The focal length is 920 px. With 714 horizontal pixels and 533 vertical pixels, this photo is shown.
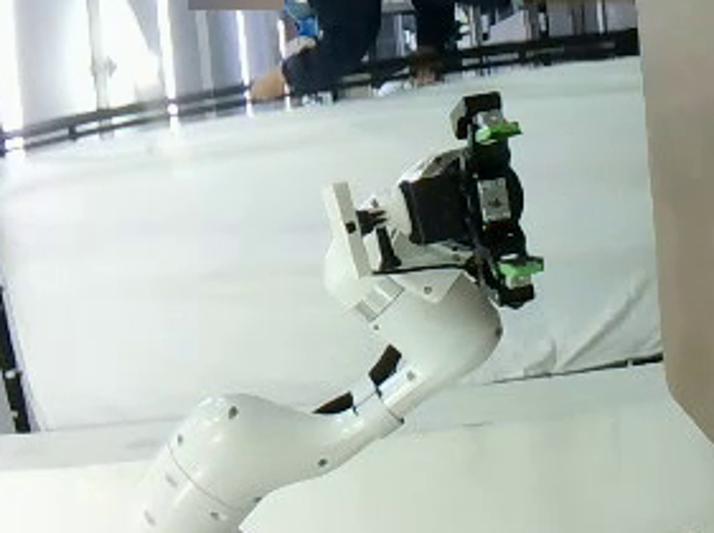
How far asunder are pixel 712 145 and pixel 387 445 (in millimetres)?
1260

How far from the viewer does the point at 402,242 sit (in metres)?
0.72

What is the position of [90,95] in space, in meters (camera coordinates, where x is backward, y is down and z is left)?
(-4.014, -0.772, 1.232)

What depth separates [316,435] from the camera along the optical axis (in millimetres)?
829

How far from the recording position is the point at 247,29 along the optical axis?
6578mm

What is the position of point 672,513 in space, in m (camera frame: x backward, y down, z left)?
(-1.872, 0.550, -0.683)

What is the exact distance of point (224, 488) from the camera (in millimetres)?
813

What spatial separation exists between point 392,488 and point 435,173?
4.340ft

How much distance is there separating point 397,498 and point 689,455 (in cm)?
64.5

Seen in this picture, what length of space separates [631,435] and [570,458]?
0.465 ft

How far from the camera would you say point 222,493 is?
2.669 ft

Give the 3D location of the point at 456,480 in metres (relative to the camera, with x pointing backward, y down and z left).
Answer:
(-1.883, 0.454, -0.202)

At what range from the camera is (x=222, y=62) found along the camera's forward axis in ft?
20.10

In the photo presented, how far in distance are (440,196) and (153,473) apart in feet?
1.28

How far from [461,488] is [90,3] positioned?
3.13 m

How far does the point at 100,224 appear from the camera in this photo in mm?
2092

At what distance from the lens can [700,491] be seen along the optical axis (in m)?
1.87

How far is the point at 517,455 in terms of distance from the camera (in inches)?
73.71
